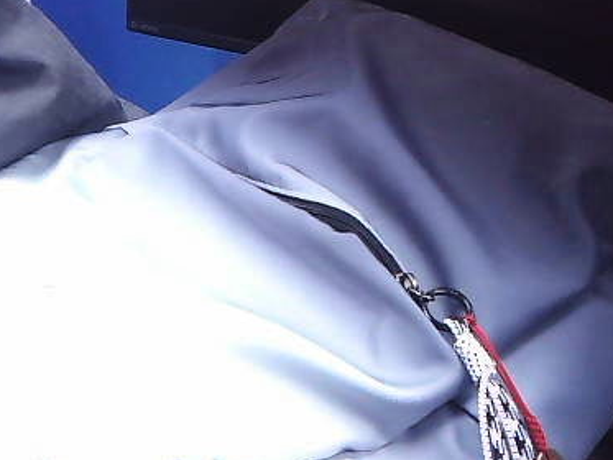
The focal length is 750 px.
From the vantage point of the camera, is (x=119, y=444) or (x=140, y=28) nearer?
(x=119, y=444)

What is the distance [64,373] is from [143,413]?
3.9cm

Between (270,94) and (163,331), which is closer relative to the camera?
(163,331)

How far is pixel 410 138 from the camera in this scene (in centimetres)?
41.6

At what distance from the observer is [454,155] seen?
0.41 m

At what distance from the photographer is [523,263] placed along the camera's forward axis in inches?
14.38

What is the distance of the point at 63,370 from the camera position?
309 millimetres

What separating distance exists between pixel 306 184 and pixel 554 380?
0.506ft

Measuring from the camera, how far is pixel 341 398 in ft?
1.09

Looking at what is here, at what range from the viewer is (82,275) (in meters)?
0.37

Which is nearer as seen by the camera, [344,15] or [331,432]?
[331,432]

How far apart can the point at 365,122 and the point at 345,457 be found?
0.601 feet

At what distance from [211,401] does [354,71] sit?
0.767 feet

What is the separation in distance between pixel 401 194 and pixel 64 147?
257 millimetres

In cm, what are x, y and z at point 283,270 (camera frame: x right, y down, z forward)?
(-1.2, 2.0, 37.6)

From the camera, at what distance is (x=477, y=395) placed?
0.33 meters

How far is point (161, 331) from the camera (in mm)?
335

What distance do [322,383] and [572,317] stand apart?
0.12m

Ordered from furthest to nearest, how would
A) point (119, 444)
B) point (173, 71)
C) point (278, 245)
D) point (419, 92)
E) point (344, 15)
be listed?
point (173, 71) > point (344, 15) > point (419, 92) > point (278, 245) > point (119, 444)

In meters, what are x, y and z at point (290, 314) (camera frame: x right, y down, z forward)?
(-0.008, 0.040, 0.357)

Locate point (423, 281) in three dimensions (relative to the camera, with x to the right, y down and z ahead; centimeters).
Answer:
(5.5, 2.4, 36.2)

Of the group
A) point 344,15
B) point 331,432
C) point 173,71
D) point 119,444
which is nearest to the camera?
point 119,444

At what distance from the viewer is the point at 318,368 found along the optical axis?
1.088ft
